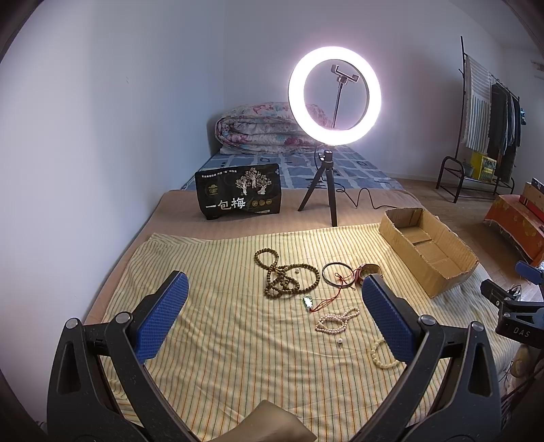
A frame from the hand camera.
Distance from the surface at (349, 260) to the surface at (295, 358) in centimetres? Roughly is fine.
25 centimeters
For this image, determine the depth of the surface at (180, 64). In centimetres, please. Roughly is fine.
69 centimeters
Say the depth of the surface at (295, 358). In centimetres, please. Roughly is fine.
26 centimeters
Does the surface at (221, 120) sit beyond the 170 centimeters mark from the camera?
no
distance camera the surface at (281, 118)
In centimetres, please. Roughly is fine.
118 centimeters
Please compute the straight-line distance between the surface at (122, 266) and the surface at (180, 64). In centimetres, please. Roughly is fine.
84 centimeters
What is the depth separation between the surface at (122, 266) and the surface at (390, 170), the farther of the two in centimetres? Roughly is fine.
148 centimeters
What's the camera's distance to the surface at (349, 260) in centimetres? Roughly is fine.
44 centimeters
